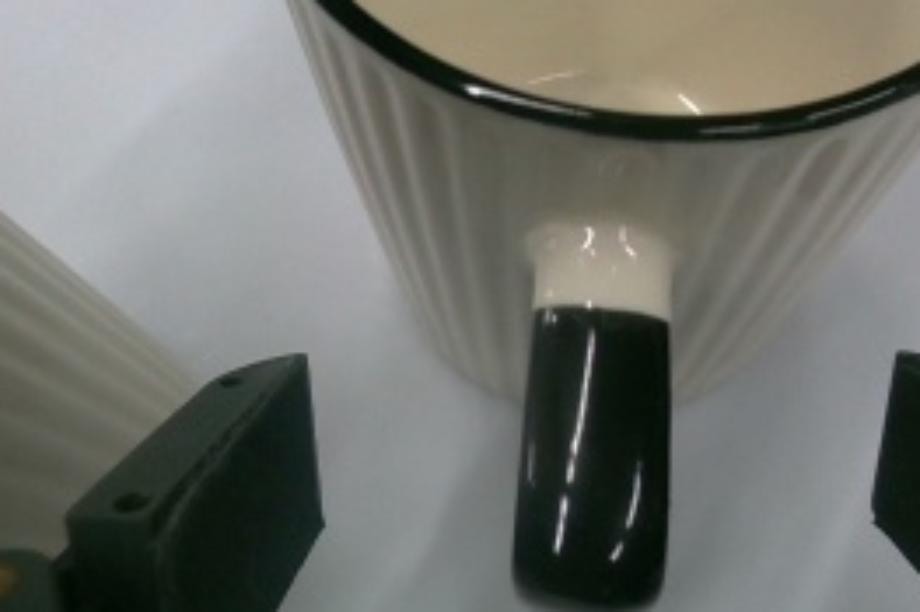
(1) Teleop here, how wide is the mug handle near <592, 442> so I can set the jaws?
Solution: Approx. 1.4 centimeters.
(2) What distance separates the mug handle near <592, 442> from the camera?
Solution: Approx. 7.1 centimeters.
